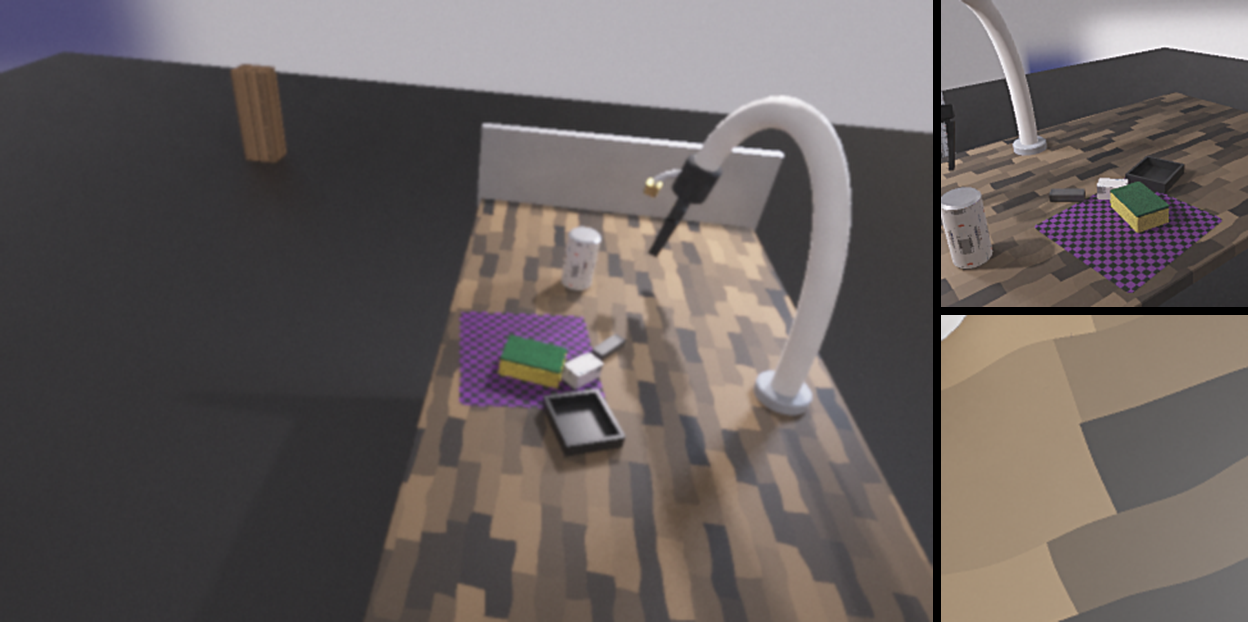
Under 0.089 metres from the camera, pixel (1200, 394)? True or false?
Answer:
false
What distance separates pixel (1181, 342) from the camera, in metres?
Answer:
0.212 metres
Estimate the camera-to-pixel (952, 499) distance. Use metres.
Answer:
0.208 metres
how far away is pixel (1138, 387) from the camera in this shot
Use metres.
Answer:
0.211 metres
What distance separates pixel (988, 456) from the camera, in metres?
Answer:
0.209 metres
